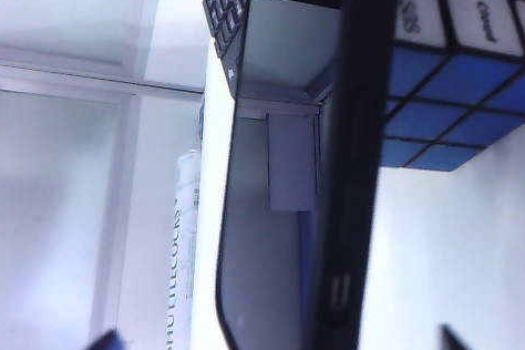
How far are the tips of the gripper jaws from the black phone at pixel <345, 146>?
approx 4.3 centimeters
